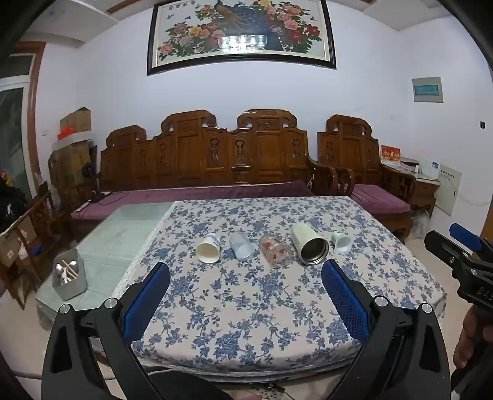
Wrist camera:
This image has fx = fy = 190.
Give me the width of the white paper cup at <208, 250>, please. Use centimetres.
around 7.1 cm
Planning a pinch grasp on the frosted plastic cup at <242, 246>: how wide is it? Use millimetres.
around 59 mm
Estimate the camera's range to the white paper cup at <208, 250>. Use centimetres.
around 53.2 cm
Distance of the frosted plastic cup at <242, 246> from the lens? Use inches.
around 22.0 in
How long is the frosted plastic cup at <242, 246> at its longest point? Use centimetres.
around 9.1 cm
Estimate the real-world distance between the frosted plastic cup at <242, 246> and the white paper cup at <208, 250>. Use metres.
around 0.103 m
